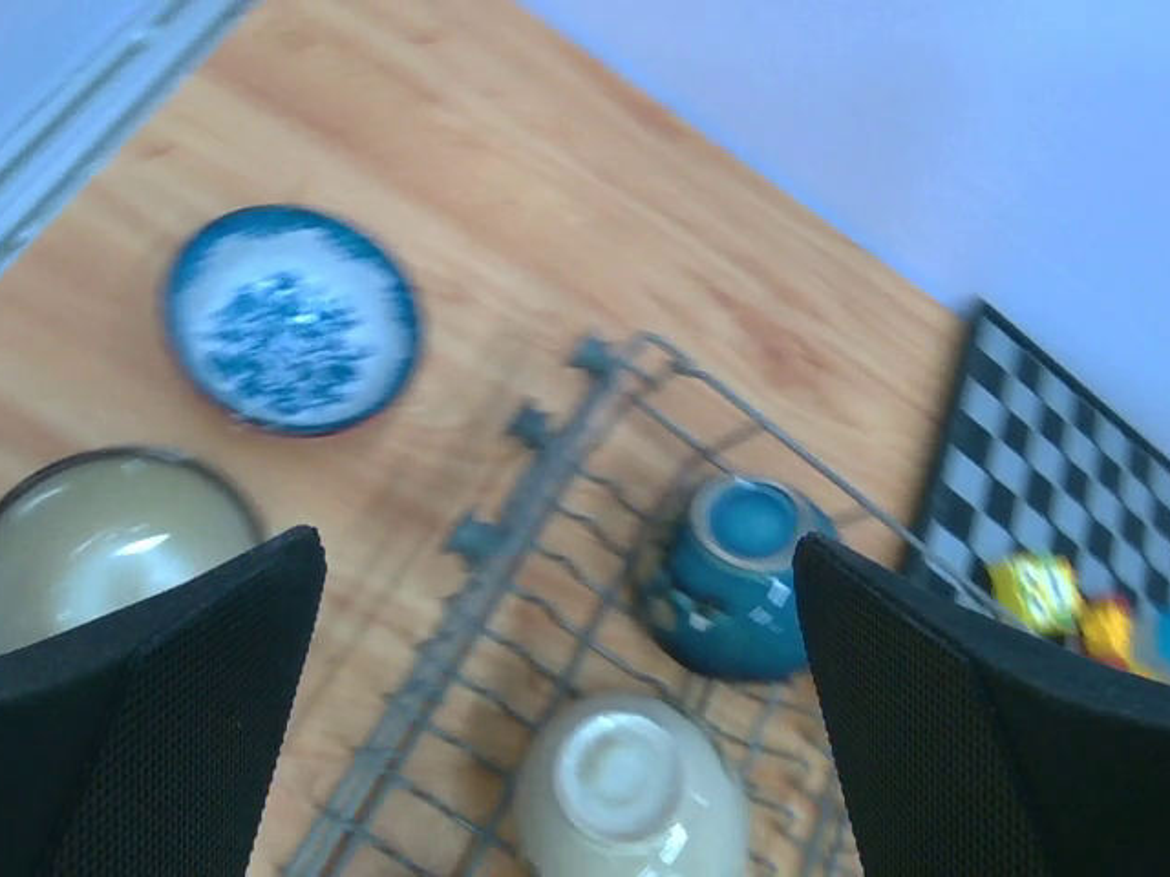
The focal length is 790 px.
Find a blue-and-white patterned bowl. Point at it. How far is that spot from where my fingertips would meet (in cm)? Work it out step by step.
Where the fingertips would meet: pixel (554, 545), depth ≈ 14.9 cm
Blue-and-white patterned bowl: pixel (295, 315), depth ≈ 41.8 cm
Forward = object depth − fingertip depth = 41.8 − 14.9 = 26.9 cm
Right of the fingertips ≈ -13.9 cm
Down from the fingertips ≈ -8.8 cm
Distance = √(forward² + right² + down²) = √(26.9² + (-13.9)² + (-8.8)²) = 31.5 cm
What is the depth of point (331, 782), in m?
0.379
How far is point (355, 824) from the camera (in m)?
0.374
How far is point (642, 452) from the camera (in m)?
0.512
